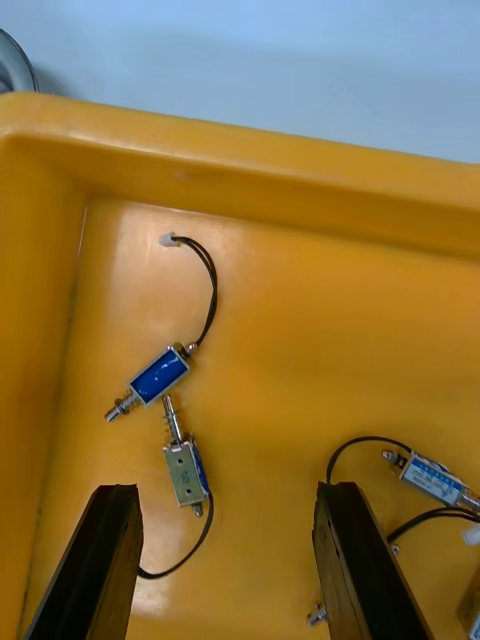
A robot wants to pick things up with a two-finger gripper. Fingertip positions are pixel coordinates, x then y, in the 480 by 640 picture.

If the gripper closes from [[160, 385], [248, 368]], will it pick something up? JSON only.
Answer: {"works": false, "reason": "blocked"}

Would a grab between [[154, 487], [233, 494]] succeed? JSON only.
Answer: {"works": true}

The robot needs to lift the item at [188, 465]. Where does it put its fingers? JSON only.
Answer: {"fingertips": [[151, 460], [221, 441]]}

